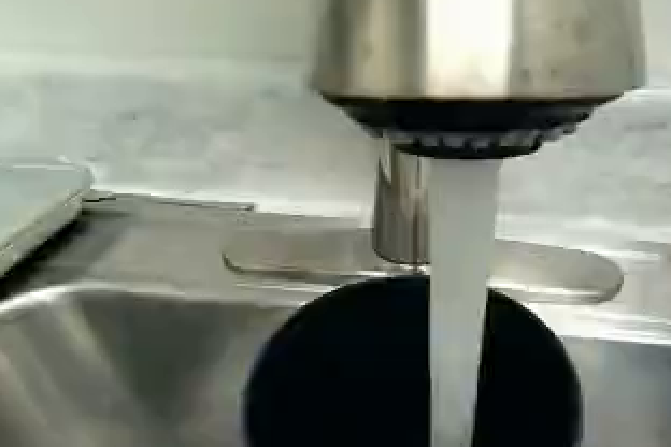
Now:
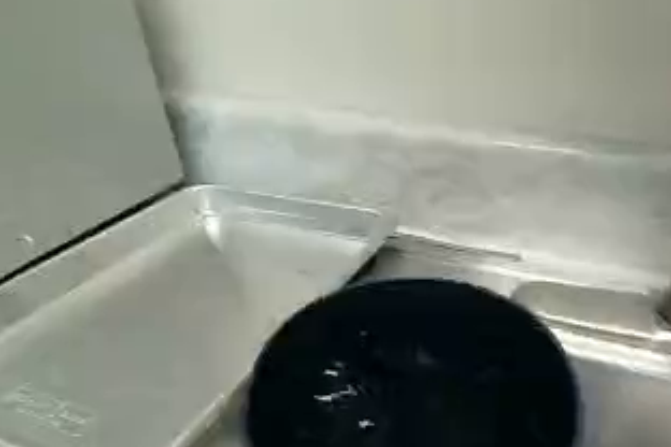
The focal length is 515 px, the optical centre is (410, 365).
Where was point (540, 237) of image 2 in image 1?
[271, 178]
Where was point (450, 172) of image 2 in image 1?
[151, 114]
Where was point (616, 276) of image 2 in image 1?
[355, 212]
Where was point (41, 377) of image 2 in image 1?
out of view
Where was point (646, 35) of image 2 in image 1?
out of view
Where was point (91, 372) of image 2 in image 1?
out of view
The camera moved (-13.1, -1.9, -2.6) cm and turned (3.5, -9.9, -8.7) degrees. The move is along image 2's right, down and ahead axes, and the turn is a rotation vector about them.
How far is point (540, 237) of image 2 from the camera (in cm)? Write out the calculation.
In image 1: (271, 178)
Lens distortion: small
With the camera's turn undone = (271, 178) rotated by (-3.5, 9.9, 8.7) degrees = (390, 206)
Shift in x = 390 − 540 = -150 px
Pixels from centre = 390 − 410 = -20 px
Depth = (focal length × move right − pixels from centre × move ahead) ÷ shift = (515 × (-13.1) − (-20) × (-2.6)) ÷ (-150) = (-6746.5 − 52) ÷ (-150) = -6798.5 ÷ (-150) = 45.3 cm
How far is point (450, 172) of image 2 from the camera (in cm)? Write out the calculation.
In image 1: (151, 114)
Lens distortion: small
With the camera's turn undone = (151, 114) rotated by (-3.5, 9.9, 8.7) degrees = (294, 139)
Shift in x = 294 − 450 = -156 px
Pixels from centre = 294 − 410 = -116 px
Depth = (focal length × move right − pixels from centre × move ahead) ÷ shift = (515 × (-13.1) − (-116) × (-2.6)) ÷ (-156) = (-6746.5 − 301.6) ÷ (-156) = -7048.1 ÷ (-156) = 45.2 cm
